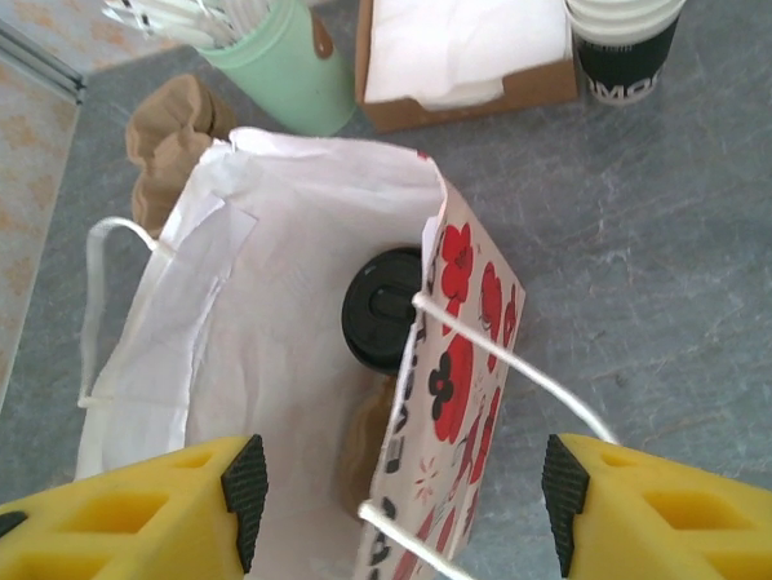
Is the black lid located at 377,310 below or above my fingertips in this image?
above

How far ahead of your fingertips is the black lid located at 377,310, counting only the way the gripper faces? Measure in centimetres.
22.3 centimetres

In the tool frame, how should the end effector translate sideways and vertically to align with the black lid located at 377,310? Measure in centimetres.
1.7 centimetres to the left, 10.2 centimetres down

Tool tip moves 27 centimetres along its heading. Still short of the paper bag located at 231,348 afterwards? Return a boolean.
false

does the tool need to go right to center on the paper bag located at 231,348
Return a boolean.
false

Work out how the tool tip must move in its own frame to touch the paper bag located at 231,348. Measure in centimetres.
10.2 centimetres to the left, 10.3 centimetres down, 18.1 centimetres forward

